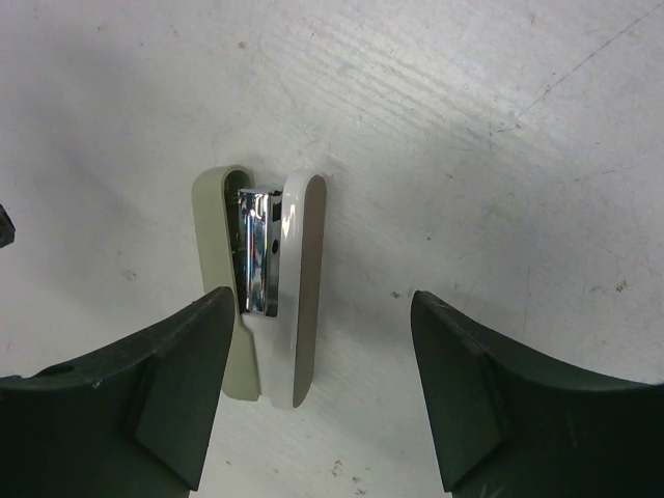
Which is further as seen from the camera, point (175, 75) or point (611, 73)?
point (175, 75)

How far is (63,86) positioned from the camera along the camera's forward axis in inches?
7.97

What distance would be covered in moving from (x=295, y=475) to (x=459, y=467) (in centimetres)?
14.8

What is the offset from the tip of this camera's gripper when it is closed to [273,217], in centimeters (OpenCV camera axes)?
(-2.0, -3.1, 1.6)

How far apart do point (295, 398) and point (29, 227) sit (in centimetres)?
18.2

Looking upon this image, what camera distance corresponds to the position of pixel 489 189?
0.158 metres

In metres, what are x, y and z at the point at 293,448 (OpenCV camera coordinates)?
(-0.019, 0.105, 0.213)

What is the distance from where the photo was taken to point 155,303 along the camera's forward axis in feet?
0.712

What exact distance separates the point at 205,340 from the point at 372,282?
0.280ft

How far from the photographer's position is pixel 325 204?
177mm

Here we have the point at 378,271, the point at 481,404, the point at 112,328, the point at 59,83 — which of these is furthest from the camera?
the point at 112,328

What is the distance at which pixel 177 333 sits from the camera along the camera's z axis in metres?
0.098

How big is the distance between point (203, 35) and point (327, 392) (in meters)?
0.173

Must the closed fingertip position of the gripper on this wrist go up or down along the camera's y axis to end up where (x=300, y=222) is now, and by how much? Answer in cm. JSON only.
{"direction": "up", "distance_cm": 2.8}

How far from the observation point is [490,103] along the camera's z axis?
0.151 meters

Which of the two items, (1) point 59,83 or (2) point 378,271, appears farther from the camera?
(1) point 59,83

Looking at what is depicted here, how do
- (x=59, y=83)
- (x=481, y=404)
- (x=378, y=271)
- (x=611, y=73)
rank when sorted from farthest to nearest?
(x=59, y=83), (x=378, y=271), (x=611, y=73), (x=481, y=404)

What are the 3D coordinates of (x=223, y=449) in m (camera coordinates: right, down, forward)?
(-0.059, 0.113, 0.227)

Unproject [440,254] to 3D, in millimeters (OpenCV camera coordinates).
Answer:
(46, 3, 169)

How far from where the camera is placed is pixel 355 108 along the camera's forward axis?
165 mm

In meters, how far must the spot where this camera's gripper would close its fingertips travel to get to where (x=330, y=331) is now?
0.047

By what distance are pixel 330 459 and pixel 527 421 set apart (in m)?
0.168

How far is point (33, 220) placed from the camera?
228mm

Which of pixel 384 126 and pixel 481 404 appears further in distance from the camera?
pixel 384 126

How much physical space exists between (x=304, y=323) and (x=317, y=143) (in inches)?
2.99

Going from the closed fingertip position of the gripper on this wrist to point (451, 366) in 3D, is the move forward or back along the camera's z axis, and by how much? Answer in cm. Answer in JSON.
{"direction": "back", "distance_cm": 4.8}

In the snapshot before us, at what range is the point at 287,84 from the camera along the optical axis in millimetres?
171
